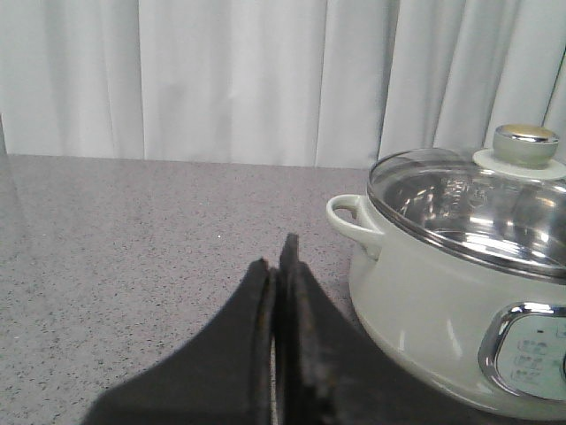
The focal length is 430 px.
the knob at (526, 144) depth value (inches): 13.1
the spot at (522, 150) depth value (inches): 13.2
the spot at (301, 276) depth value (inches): 4.2
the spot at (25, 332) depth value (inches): 15.5
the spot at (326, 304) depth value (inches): 3.7
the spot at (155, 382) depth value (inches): 2.4
